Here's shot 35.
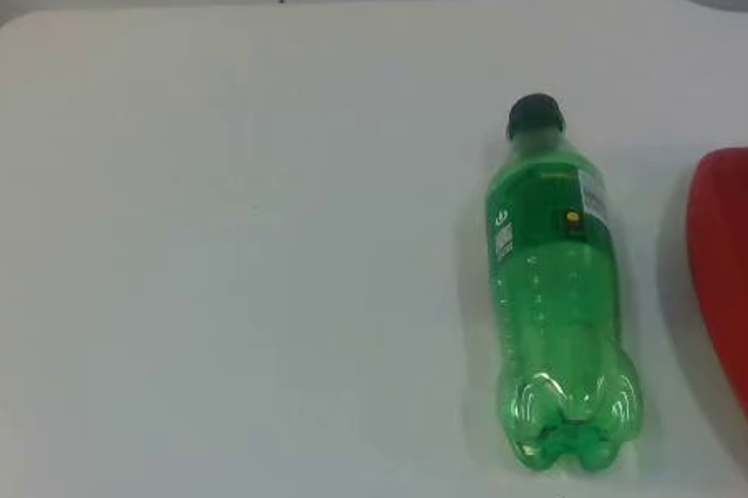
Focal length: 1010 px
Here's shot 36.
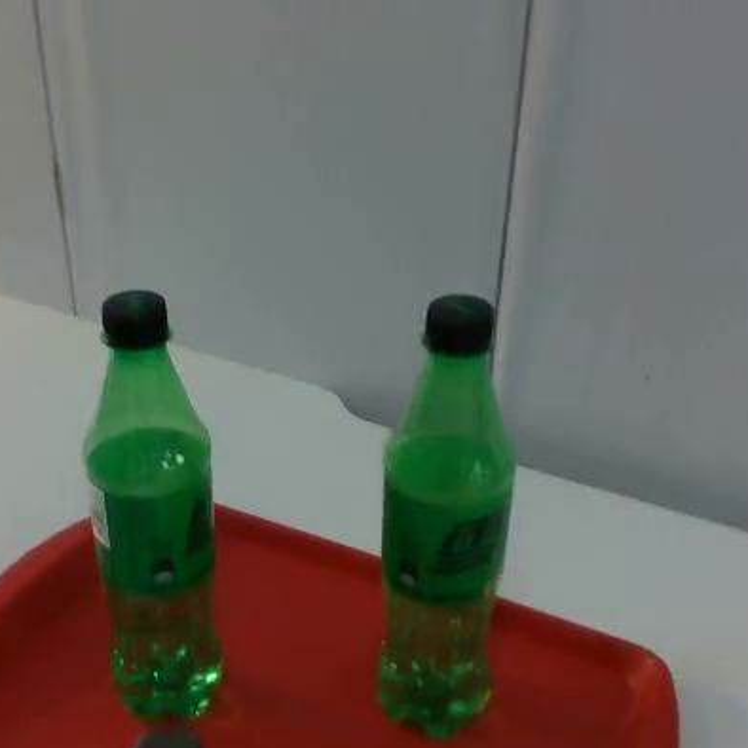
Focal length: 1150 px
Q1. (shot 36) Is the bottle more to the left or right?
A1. left

